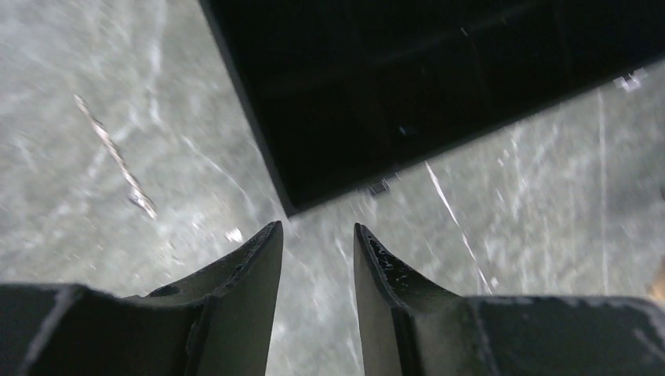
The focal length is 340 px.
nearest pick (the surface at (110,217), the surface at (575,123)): surface at (110,217)
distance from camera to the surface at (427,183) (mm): 317
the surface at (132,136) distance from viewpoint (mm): 260
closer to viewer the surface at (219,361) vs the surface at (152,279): surface at (219,361)
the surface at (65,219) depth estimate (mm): 257
